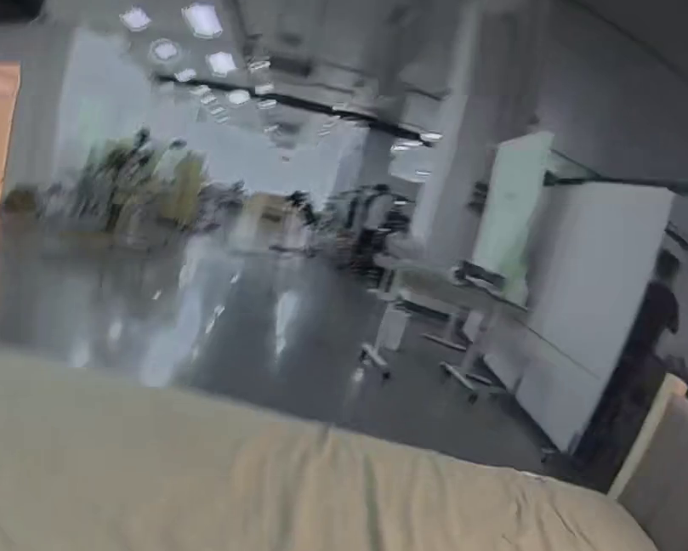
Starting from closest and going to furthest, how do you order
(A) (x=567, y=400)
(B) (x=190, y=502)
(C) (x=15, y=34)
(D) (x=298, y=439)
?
(B) (x=190, y=502)
(D) (x=298, y=439)
(A) (x=567, y=400)
(C) (x=15, y=34)

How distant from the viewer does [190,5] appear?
6.54 m

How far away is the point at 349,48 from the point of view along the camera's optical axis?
7178 millimetres

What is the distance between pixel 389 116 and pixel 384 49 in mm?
1071

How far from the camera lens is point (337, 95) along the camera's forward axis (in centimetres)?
723.7

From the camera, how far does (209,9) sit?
21.581 feet

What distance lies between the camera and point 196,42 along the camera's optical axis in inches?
261.62

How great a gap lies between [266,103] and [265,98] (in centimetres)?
11.1

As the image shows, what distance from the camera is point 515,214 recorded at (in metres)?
4.32

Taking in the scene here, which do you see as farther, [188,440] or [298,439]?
[298,439]

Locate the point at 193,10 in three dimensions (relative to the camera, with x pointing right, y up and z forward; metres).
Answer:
(-1.797, 4.068, 6.555)

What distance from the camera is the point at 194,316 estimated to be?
3.38 meters

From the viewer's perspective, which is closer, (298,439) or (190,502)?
(190,502)

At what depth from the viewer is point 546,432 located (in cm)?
322.7

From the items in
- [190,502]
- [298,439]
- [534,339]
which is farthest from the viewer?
[534,339]

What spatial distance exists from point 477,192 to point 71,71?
547.5 cm

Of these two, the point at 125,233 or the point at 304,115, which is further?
the point at 304,115

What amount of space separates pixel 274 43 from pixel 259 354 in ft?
18.83

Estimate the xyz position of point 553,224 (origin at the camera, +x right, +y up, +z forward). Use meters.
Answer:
(1.813, 0.518, 4.104)

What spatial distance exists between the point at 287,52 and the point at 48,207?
4.17 meters

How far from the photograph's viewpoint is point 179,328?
3023 millimetres

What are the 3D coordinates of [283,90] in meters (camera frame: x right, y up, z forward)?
(-0.707, 2.787, 7.136)

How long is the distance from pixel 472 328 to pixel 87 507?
443.2cm
